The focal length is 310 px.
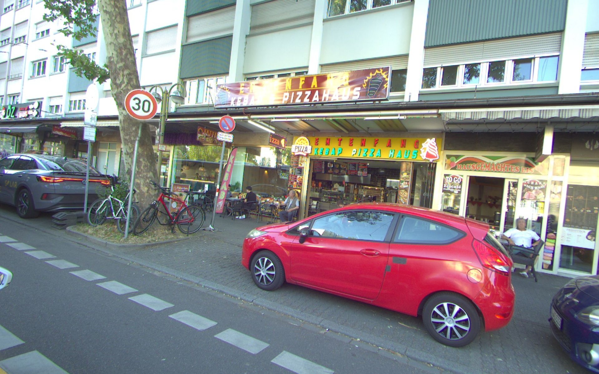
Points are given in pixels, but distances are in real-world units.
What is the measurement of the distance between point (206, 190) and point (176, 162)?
2721 millimetres

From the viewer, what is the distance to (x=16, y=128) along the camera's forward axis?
722 inches

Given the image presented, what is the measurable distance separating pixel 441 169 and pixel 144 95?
772 cm

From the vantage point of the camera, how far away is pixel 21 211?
7.60m

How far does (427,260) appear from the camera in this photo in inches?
141

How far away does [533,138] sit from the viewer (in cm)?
780

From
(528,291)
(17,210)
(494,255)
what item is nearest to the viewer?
(494,255)

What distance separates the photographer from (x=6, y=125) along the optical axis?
1994 cm

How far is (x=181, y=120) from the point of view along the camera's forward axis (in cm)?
1124

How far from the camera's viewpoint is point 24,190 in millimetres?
7921

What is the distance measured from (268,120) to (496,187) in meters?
10.1

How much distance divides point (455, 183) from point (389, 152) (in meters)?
2.07

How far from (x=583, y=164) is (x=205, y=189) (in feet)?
45.3

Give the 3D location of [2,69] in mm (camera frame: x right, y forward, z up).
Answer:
(-25506, 26341, 10340)

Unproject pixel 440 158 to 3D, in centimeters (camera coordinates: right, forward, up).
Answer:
(397, 878, 102)

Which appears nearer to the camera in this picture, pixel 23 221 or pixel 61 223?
pixel 61 223

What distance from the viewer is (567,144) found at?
745 cm

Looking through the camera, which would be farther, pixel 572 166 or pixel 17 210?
pixel 17 210

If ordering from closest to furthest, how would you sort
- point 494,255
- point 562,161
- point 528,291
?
point 494,255 → point 528,291 → point 562,161

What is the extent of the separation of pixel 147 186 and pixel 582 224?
10652 mm

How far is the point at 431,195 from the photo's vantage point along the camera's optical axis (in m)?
8.94

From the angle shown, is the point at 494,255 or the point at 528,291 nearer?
the point at 494,255

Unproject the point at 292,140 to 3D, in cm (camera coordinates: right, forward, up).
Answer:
(-30, 1139, 195)
